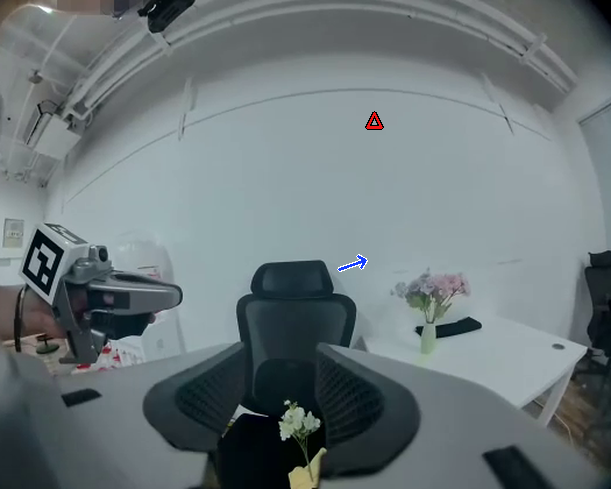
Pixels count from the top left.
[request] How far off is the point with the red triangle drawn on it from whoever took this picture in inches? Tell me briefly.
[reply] Maybe 34.5 in.
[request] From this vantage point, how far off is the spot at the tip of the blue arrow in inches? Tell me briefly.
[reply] It's about 32.2 in away.
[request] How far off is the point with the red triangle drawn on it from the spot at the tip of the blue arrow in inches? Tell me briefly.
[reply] roughly 30.5 in
